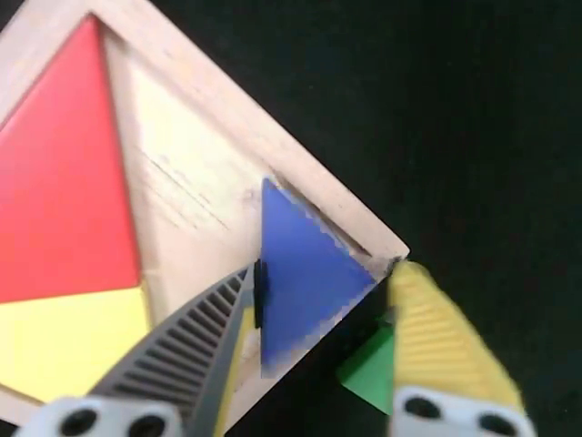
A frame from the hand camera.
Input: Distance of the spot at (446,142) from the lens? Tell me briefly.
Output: Around 13cm.
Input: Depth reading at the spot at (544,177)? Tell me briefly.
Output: Around 15cm.
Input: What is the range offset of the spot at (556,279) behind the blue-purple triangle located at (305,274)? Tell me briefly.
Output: By about 5cm.
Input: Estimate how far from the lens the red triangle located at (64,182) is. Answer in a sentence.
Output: The camera is 10cm from the red triangle located at (64,182).
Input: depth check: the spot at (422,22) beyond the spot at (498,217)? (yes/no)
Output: No
